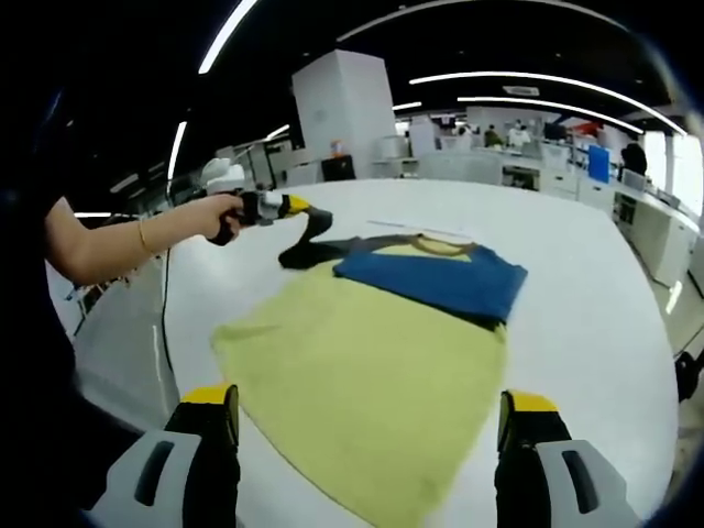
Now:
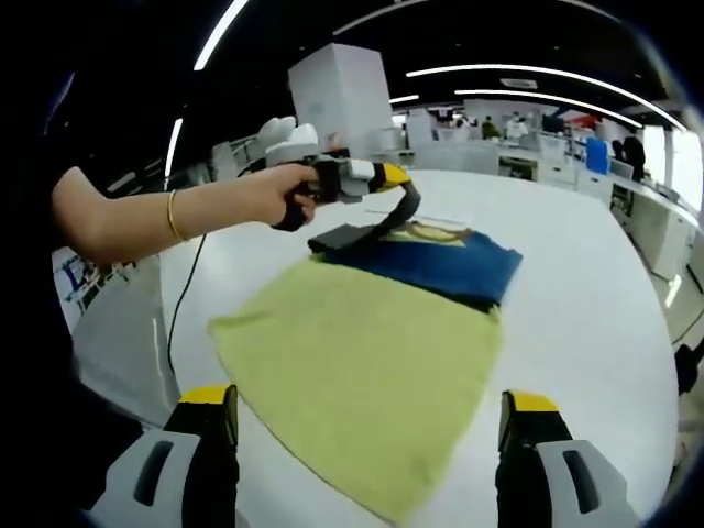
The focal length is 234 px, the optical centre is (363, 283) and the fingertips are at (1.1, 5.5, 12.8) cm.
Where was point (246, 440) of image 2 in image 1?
[248, 451]
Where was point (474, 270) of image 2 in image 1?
[479, 286]
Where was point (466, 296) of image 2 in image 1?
[471, 314]
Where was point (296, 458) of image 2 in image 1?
[299, 472]
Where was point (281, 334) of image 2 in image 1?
[283, 348]
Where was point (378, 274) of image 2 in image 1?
[383, 288]
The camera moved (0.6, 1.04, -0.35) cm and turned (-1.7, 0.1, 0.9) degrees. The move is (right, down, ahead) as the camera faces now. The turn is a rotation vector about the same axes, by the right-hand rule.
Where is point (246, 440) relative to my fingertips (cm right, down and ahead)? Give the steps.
Same point in image 1: (248, 451)
Lens distortion: too large to triangulate
Estimated depth ≈ 16.4 cm
Right of the camera ≈ -11.1 cm
Down from the camera ≈ 14.9 cm
Offset = (right, down, depth) − fingertips = (-11.1, 14.9, 16.4) − (1.1, 5.5, 12.8) = (-12.2, 9.4, 3.6) cm
Is that point where the fingertips would close? no
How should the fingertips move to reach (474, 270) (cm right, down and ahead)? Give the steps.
Same point in image 1: (479, 286)
Lens distortion: small
With the camera's turn undone = (479, 286) rotated by (1.7, -0.1, -0.9) degrees = (478, 277)
Shift in y = 277 − 270 = 7 px, too small to triangulate
Estimated depth ≈ 30.4 cm
Right of the camera ≈ 15.7 cm
Down from the camera ≈ -1.9 cm
Offset = (right, down, depth) − fingertips = (15.7, -1.9, 30.4) − (1.1, 5.5, 12.8) = (14.6, -7.4, 17.6) cm
Is that point where the fingertips would close? no
